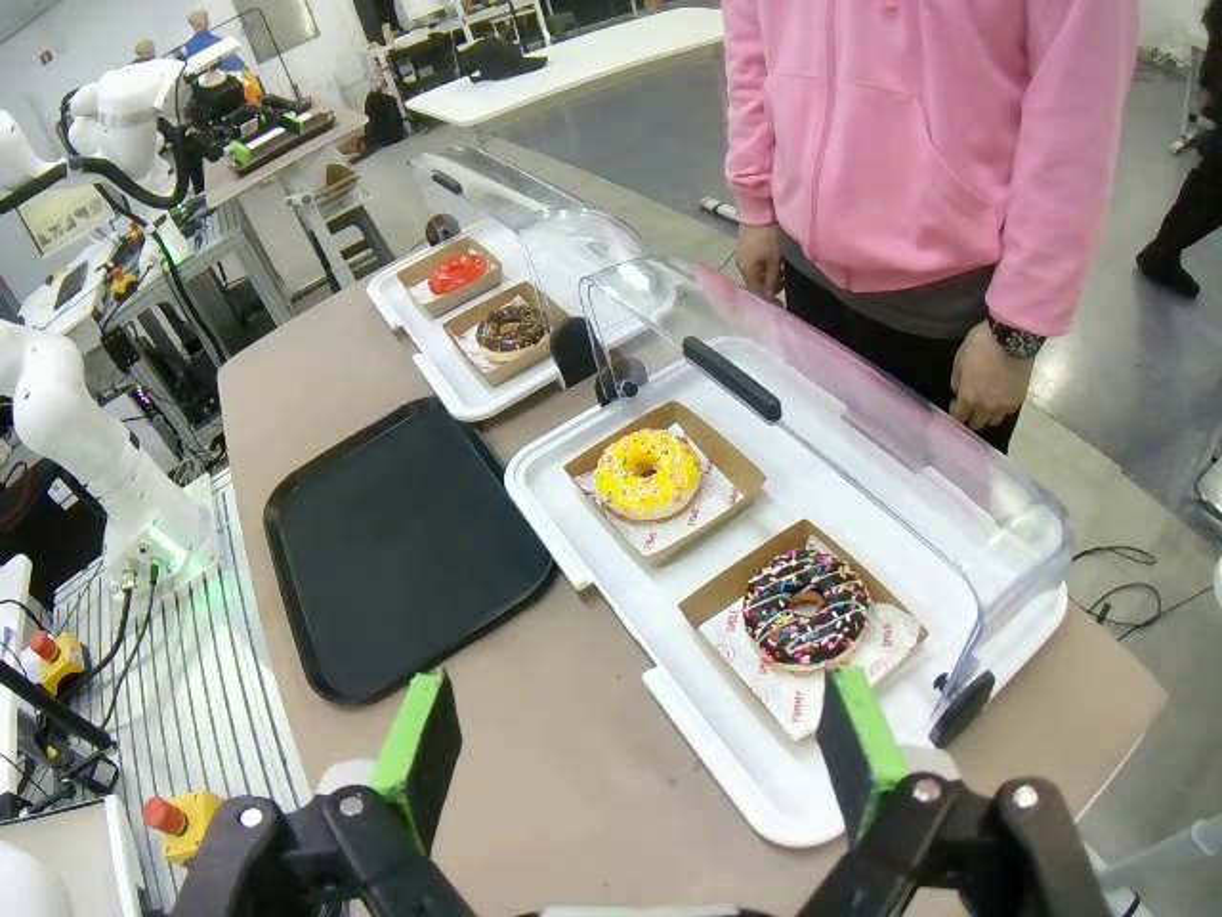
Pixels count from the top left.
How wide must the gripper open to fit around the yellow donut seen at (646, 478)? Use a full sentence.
The yellow donut seen at (646, 478) has a width of 9.2 cm.
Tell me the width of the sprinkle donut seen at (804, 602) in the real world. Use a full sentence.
A gripper closing on the sprinkle donut seen at (804, 602) needs an opening of about 9.1 cm.
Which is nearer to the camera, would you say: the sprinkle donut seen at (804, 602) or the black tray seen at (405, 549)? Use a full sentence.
Between the sprinkle donut seen at (804, 602) and the black tray seen at (405, 549), the one that comes first in depth is the sprinkle donut.
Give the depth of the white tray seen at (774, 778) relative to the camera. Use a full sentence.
The estimated depth of the white tray seen at (774, 778) from the camera is 43.1 cm.
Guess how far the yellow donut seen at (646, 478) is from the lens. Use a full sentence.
The yellow donut seen at (646, 478) has a depth from the camera of 61.5 cm.
